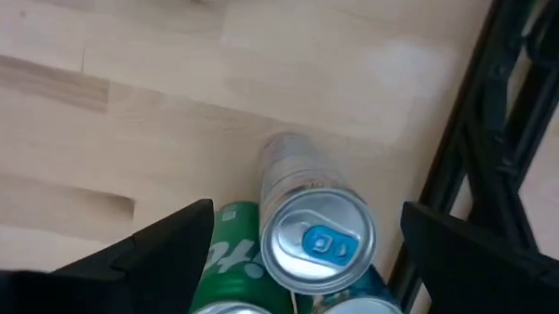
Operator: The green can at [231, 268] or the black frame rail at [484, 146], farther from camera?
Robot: black frame rail
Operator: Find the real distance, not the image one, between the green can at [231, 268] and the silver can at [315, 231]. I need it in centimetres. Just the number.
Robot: 6.2
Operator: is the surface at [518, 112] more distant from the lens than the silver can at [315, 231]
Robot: yes
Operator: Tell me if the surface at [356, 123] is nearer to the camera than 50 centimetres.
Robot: yes
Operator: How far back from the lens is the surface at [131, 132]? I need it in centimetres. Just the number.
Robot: 24.2
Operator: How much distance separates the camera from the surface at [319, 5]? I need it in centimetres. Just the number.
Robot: 23.0
